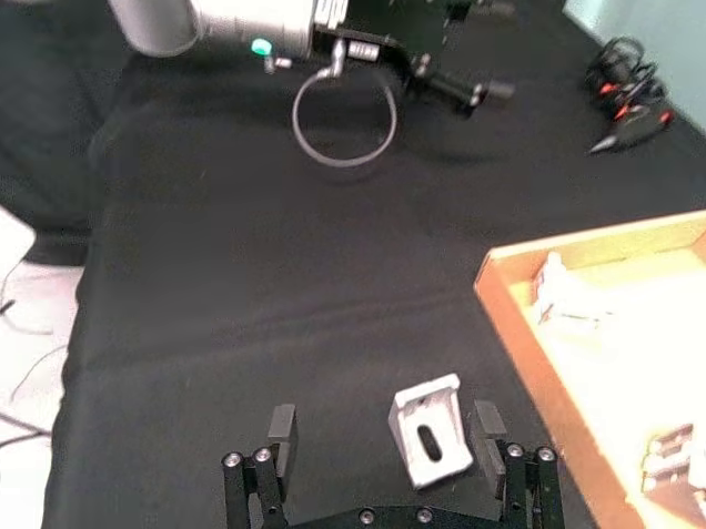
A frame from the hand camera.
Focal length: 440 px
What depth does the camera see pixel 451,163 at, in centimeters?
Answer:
Approximately 40.1 centimeters.
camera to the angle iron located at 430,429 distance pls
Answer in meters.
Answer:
Approximately 0.247 meters.
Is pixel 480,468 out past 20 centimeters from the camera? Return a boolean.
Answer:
True
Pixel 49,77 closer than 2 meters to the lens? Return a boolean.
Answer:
True
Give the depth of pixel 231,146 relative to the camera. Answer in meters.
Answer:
Approximately 0.392 meters.
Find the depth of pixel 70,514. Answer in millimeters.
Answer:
Approximately 215 millimeters.
